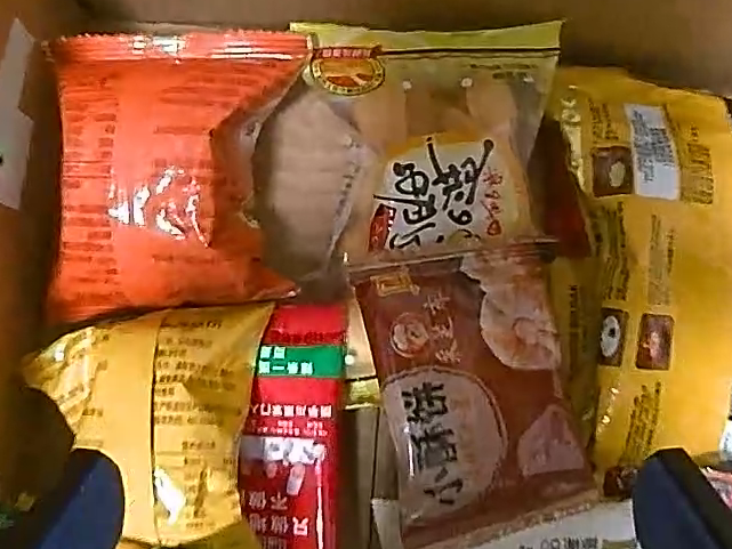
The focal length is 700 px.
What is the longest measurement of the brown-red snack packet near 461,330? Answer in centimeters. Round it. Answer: 8 centimeters or so.
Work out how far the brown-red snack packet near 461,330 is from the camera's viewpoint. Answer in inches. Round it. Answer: The brown-red snack packet near 461,330 sits about 8 inches away.
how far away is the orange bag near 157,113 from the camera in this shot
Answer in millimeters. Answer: Roughly 181 millimeters from the viewpoint.
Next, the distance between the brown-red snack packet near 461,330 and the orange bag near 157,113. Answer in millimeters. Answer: Around 103 millimeters, point to point.
